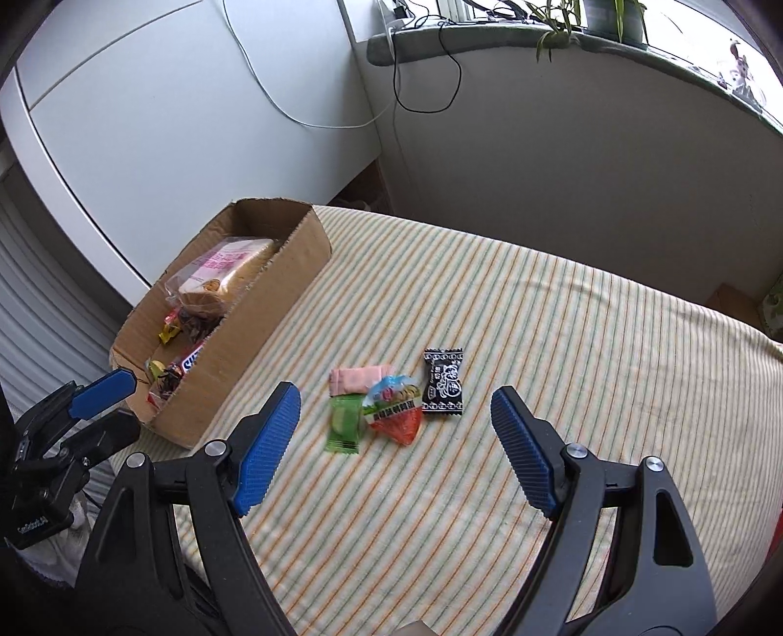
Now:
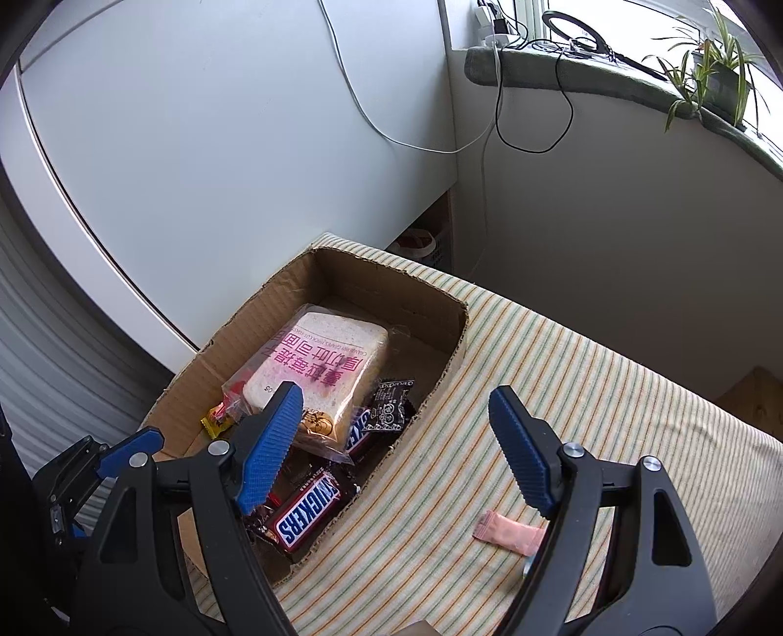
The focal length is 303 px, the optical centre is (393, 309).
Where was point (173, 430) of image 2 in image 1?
[137, 341]
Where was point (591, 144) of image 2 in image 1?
[482, 93]
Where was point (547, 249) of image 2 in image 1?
[469, 197]
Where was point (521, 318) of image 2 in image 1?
[382, 221]
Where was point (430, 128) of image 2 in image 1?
[344, 110]
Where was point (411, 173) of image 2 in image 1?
[330, 149]
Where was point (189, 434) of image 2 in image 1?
[149, 346]
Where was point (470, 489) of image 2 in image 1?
[326, 340]
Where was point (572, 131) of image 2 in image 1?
[463, 86]
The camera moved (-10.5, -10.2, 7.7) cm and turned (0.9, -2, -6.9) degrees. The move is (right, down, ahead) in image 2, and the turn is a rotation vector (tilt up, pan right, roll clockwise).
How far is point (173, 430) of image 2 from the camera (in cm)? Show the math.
In image 1: (137, 341)
Lens distortion: too large to triangulate
Depth ≈ 20.1 cm
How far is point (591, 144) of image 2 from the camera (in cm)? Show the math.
In image 1: (482, 93)
Lens distortion: too large to triangulate
Depth ≈ 38.1 cm
